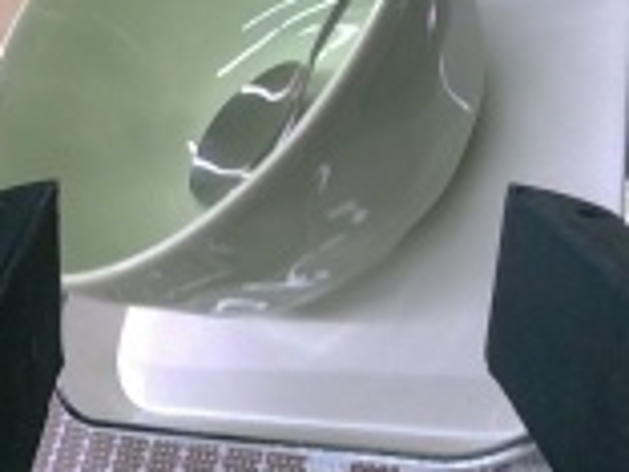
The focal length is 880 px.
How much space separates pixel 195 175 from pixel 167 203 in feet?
0.037

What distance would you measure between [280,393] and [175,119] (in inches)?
3.12

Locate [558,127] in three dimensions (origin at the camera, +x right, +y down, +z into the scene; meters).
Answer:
(0.049, -0.023, 0.188)

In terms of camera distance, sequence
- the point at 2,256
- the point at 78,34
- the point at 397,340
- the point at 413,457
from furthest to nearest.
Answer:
the point at 78,34 > the point at 397,340 > the point at 413,457 > the point at 2,256

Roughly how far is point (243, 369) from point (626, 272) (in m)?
0.140

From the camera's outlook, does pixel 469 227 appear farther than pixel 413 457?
Yes

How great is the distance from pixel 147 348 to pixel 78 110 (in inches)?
2.61

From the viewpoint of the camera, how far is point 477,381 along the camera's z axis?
175 millimetres

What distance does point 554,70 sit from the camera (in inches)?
7.65

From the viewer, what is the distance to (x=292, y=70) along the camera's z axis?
8.81 inches

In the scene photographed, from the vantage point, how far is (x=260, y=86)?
8.96 inches

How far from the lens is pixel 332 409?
19.2 cm

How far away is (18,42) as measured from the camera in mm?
213

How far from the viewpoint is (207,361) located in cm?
22.0

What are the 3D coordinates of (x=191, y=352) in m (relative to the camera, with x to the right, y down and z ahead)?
(-0.032, 0.030, 0.225)

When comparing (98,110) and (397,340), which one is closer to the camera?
(397,340)

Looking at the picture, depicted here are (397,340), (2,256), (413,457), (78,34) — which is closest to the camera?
(2,256)

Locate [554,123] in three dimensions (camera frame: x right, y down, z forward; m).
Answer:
(0.049, -0.024, 0.189)

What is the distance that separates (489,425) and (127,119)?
0.388 feet

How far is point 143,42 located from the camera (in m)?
0.226

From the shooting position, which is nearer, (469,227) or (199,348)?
(469,227)

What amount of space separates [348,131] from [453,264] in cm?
5.8

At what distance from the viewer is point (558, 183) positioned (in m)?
0.183
